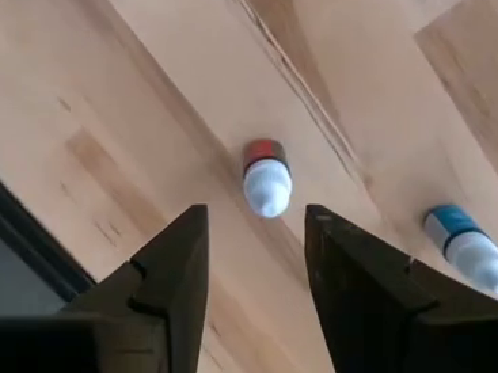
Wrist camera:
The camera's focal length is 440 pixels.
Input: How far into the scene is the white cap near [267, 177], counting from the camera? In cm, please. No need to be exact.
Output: 16 cm.
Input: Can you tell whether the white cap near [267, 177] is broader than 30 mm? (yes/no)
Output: no
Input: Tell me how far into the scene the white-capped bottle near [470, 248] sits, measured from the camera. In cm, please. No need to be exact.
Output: I'd say 17 cm.
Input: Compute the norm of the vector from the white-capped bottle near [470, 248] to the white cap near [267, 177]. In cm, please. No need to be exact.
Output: My estimate is 9 cm.
